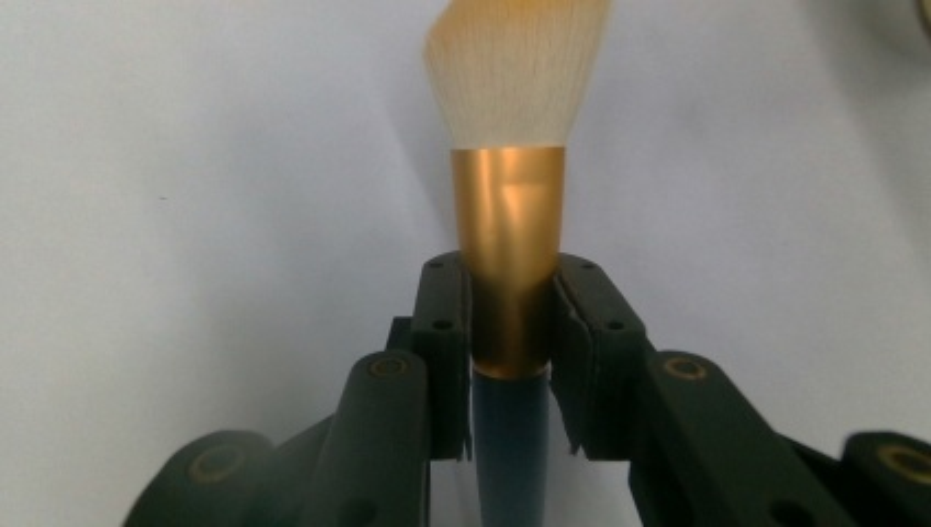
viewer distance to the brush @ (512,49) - 6.9 cm.
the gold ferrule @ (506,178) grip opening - 1.6 cm.
